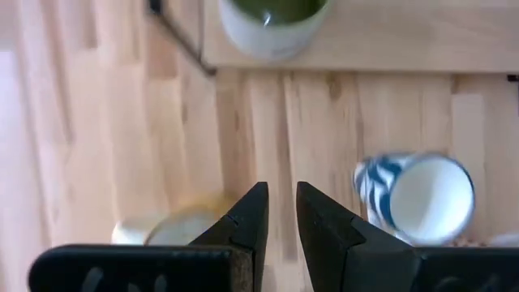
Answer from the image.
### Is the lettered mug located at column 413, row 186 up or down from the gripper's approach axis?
The gripper should go down.

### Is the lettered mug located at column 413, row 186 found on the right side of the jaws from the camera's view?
yes

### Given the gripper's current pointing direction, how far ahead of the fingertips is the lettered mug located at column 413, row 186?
11.8 cm from the fingertips.

